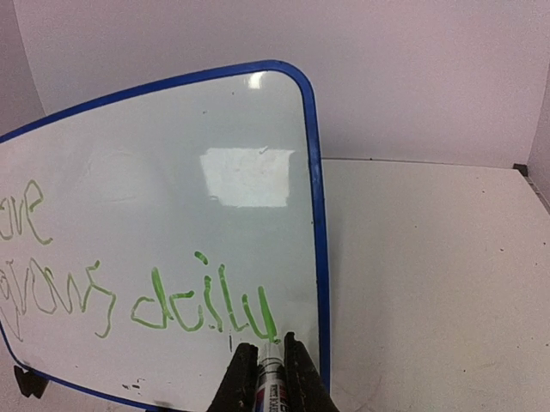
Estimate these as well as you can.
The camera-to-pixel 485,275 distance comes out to 24.2 centimetres.
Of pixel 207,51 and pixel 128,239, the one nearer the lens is pixel 128,239.
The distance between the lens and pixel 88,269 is 16.0 centimetres.
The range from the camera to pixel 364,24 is 37.0 centimetres.
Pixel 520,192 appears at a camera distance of 33.6 centimetres.
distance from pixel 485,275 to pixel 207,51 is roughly 52.6 centimetres
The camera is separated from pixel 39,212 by 16.3 centimetres.
